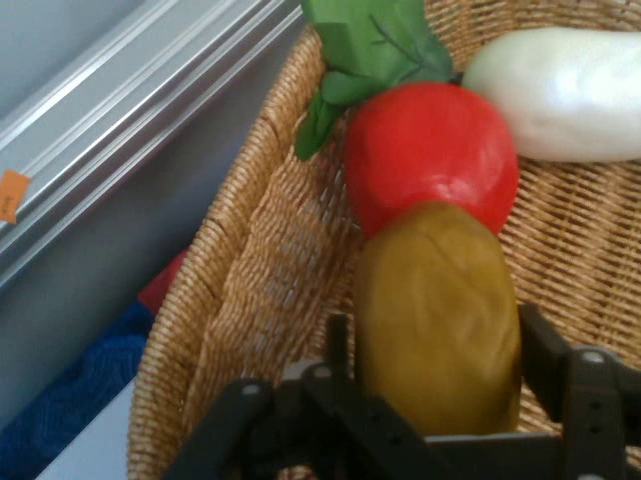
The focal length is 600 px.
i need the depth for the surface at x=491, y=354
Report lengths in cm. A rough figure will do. Roughly 15 centimetres from the viewpoint.
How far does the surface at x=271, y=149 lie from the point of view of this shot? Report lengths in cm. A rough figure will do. The camera is 23 centimetres from the surface at x=271, y=149.
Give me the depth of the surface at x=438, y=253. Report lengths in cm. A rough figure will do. The depth is 16 centimetres.
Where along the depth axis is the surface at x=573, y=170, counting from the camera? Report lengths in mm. 292 millimetres or so.
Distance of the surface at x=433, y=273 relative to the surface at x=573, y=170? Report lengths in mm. Approximately 168 millimetres.
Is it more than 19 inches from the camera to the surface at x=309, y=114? no
